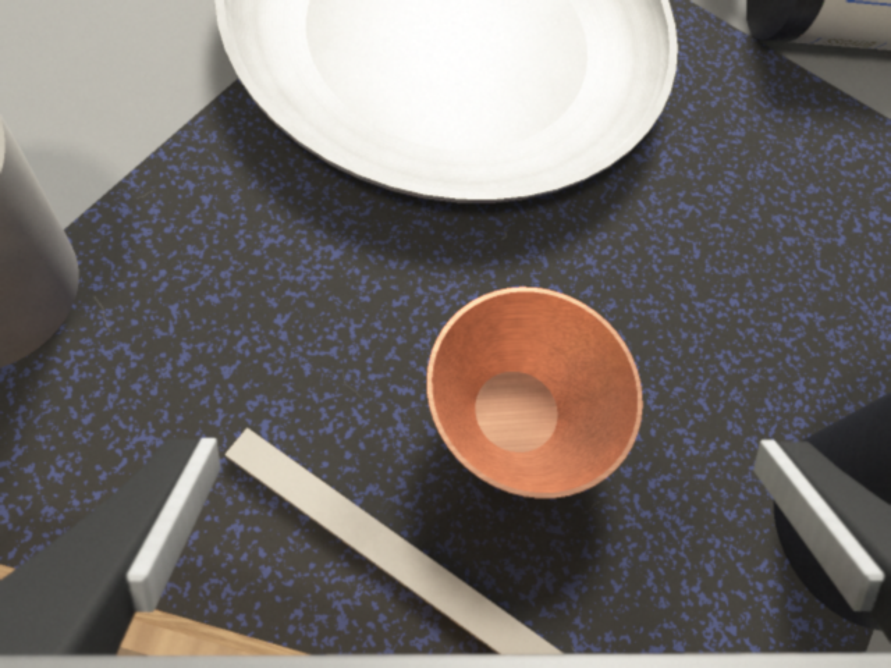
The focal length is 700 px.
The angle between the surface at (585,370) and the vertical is 36 degrees.
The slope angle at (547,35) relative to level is 0 degrees.
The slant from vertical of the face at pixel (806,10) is 18 degrees.
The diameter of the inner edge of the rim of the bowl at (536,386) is 7.7 cm.
